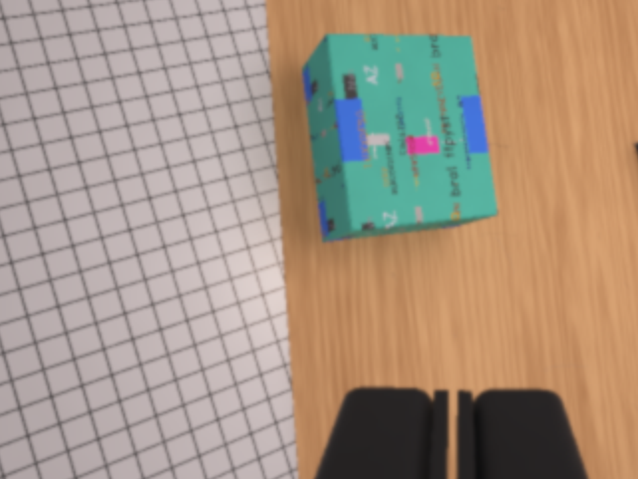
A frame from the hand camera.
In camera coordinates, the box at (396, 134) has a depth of 316 mm.
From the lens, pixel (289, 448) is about 345 mm away.
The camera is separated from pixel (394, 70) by 319 mm.
